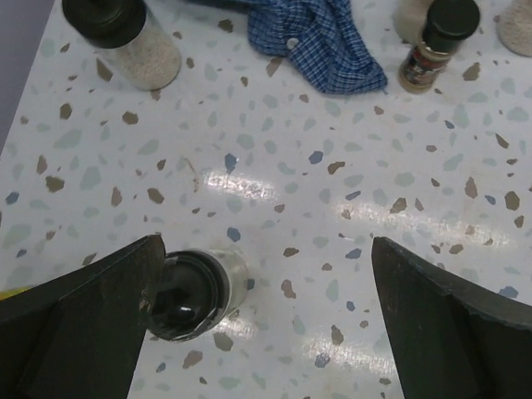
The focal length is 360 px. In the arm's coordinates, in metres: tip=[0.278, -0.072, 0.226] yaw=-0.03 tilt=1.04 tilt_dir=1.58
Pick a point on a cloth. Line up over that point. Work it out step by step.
Cloth: pixel (297, 1)
Spot straight below the gripper: (290, 253)
Offset right in the image: about 0.010 m
Offset up in the image: about 0.233 m
Image right, in the arm's axes = (cos(yaw), sin(yaw)) = (cos(-0.03), sin(-0.03)) = (1.000, -0.030)
Image up, in the arm's axes = (-sin(yaw), cos(yaw)) = (0.030, 1.000)
Move = offset right * image right + offset up * image up = 0.010 * (1.000, -0.030) + 0.233 * (0.030, 1.000) = (0.017, 0.233) m
Goal = tip + move = (0.278, -0.072) + (0.017, 0.233) = (0.295, 0.161) m
Length of the move = sqrt(0.017^2 + 0.233^2) = 0.234 m
Lined up already (within 0.02 m)? 0.234 >= 0.02, so no
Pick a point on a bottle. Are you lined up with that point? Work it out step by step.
Bottle: pixel (453, 13)
Spot straight below the gripper: (290, 253)
Offset right in the image: about 0.132 m
Offset up in the image: about 0.179 m
Image right, in the arm's axes = (cos(yaw), sin(yaw)) = (cos(-0.03), sin(-0.03)) = (1.000, -0.030)
Image up, in the arm's axes = (-sin(yaw), cos(yaw)) = (0.030, 1.000)
Move = offset right * image right + offset up * image up = 0.132 * (1.000, -0.030) + 0.179 * (0.030, 1.000) = (0.137, 0.175) m
Goal = tip + move = (0.278, -0.072) + (0.137, 0.175) = (0.415, 0.103) m
Length of the move = sqrt(0.137^2 + 0.175^2) = 0.222 m
Lined up (within 0.02 m)? 0.222 >= 0.02, so no
